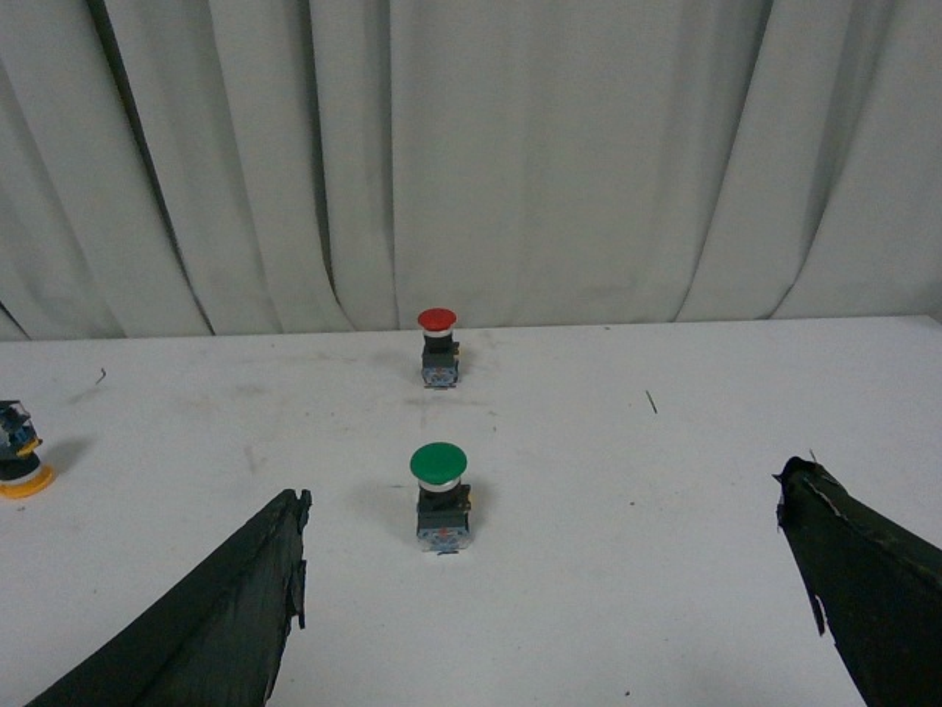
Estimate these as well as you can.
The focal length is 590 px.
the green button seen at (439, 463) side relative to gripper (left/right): left
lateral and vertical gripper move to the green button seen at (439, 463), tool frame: left: 30 millimetres / down: 184 millimetres
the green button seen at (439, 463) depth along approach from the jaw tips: 227 millimetres
